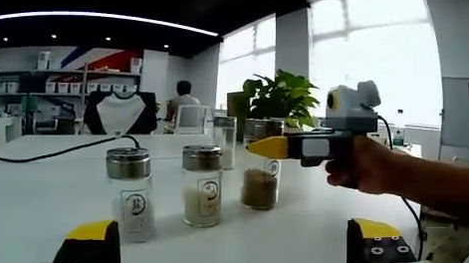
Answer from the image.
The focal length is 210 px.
Which horizontal direction in the image must a gripper holding the seasoning bottle at (x=200, y=159) go to deliver it to the potted green plant at (x=284, y=97), left or right?

right

Taking x as the pixel column, increasing rightward, which object would argmax over x return: the potted green plant at (x=284, y=97) or the seasoning bottle at (x=200, y=159)?

the potted green plant

If the camera's near clipping plane were pushed steadily outward, which of the seasoning bottle at (x=200, y=159) or the potted green plant at (x=284, y=97) would get clipped first?

the seasoning bottle

